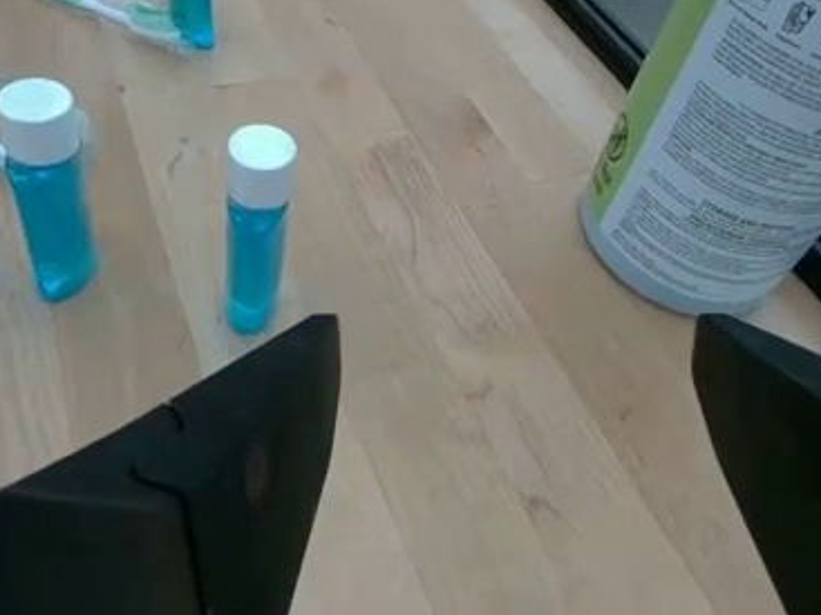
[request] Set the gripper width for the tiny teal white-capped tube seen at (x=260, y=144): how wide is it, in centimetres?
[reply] 1.9 cm or so.
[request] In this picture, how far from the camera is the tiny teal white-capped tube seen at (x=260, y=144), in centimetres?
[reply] 23.8 cm.
